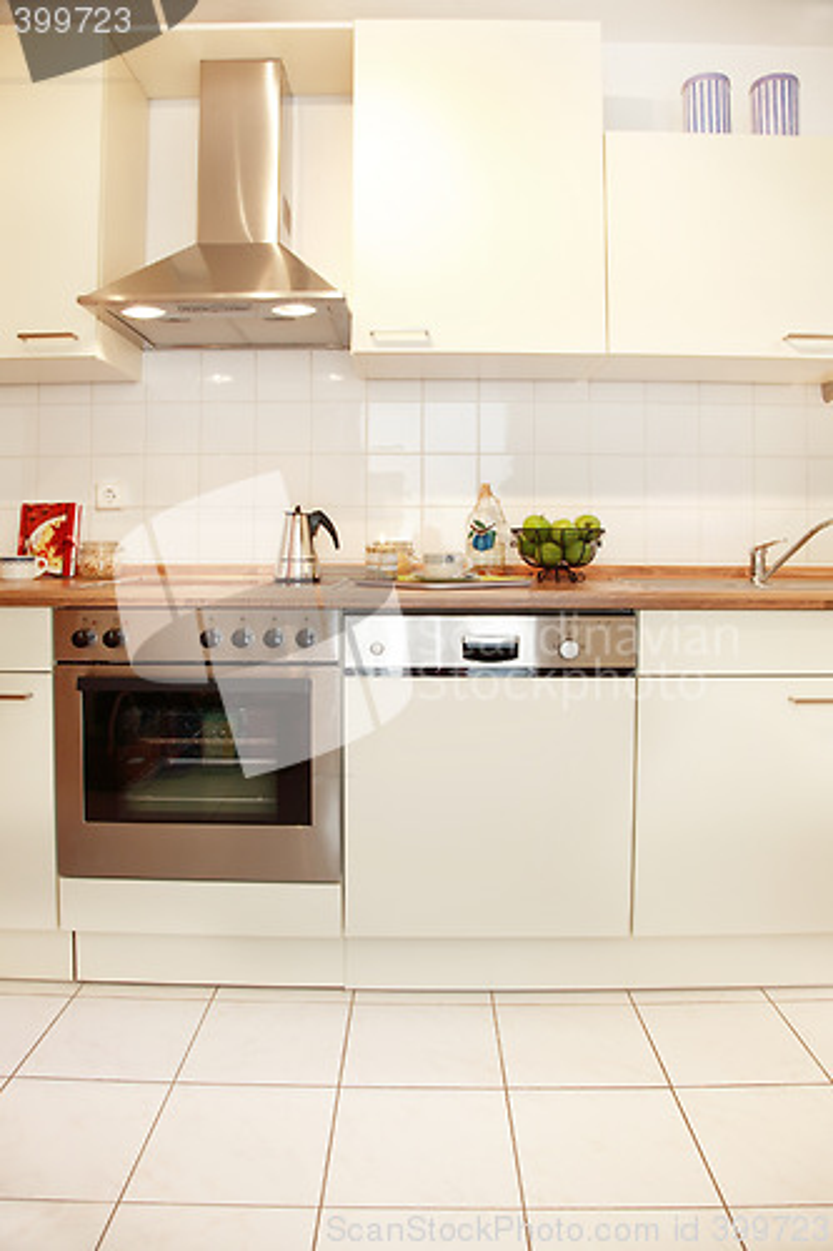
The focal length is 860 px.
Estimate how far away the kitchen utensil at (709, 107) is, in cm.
219.5
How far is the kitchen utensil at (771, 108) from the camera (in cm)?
219.1
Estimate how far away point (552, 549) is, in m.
2.150
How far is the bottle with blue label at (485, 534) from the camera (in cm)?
230.3
